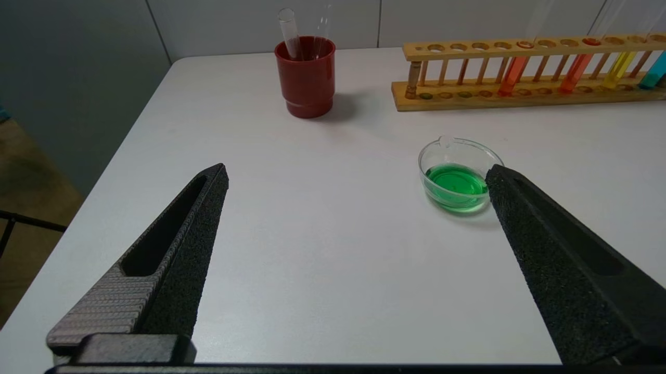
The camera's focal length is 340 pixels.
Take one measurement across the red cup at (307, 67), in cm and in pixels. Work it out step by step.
True size ≈ 11.6 cm
Edge pixels: (302, 36), (317, 116)
Size in the image = √((317 − 302)² + (116 − 36)²) = 81 px
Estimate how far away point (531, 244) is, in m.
0.10
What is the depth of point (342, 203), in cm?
37.3
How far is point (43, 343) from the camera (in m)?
0.28
